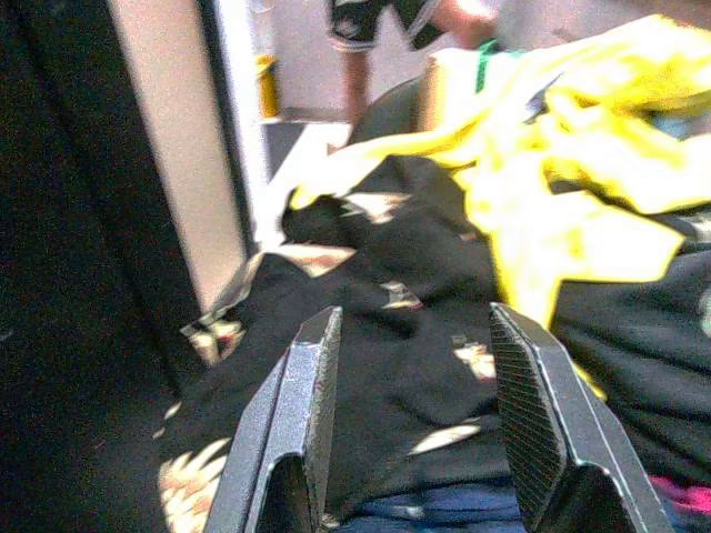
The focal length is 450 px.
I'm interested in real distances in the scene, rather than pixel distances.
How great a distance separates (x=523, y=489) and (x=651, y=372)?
0.617 ft

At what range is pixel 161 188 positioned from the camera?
459 millimetres

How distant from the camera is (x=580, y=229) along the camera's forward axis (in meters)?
0.257

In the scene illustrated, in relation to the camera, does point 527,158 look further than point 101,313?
No

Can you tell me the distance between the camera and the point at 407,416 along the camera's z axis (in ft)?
0.686

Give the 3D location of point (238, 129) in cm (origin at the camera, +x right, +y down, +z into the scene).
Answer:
(-30.4, -33.8, 111.9)

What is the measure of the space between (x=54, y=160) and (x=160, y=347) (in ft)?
0.723

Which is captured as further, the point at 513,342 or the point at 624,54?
the point at 624,54

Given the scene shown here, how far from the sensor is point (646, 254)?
0.820ft

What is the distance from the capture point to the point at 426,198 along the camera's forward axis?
0.924ft

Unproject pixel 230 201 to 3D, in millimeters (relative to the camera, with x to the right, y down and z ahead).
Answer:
(-335, -166, 1162)

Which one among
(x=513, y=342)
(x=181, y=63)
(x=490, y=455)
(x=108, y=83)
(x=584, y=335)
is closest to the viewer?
(x=513, y=342)

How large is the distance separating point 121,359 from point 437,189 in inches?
12.49

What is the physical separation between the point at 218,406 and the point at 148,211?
276mm

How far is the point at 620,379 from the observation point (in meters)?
0.232

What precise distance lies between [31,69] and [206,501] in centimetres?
29.4

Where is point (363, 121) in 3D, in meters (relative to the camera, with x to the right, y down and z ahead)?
(0.003, -0.168, 0.527)

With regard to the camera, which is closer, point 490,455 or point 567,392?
point 567,392

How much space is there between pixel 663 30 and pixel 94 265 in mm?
469

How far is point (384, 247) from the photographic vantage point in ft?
0.865

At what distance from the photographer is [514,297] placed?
26.6 centimetres

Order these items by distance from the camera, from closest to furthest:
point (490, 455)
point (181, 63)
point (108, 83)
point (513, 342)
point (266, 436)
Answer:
point (266, 436)
point (513, 342)
point (490, 455)
point (108, 83)
point (181, 63)

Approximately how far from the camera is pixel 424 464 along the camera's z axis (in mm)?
198
